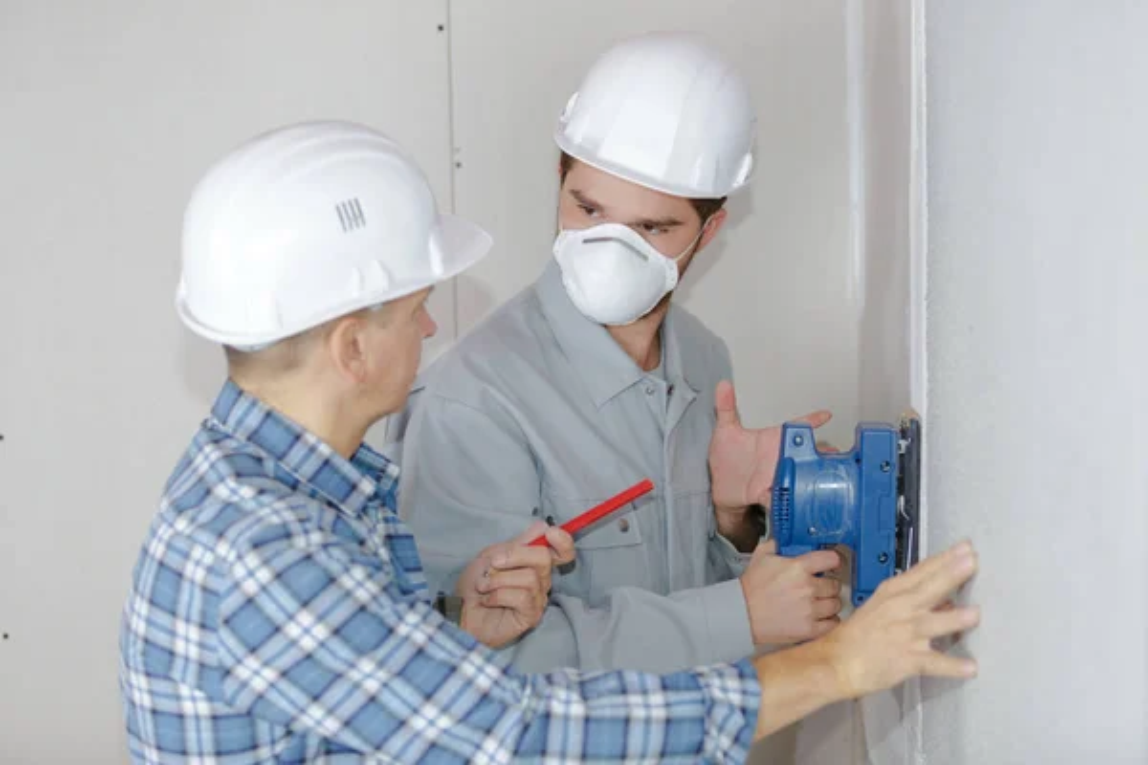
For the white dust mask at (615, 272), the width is 0.13 m.
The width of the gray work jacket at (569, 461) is 0.45 m.
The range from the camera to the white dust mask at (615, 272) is 2.24 m.
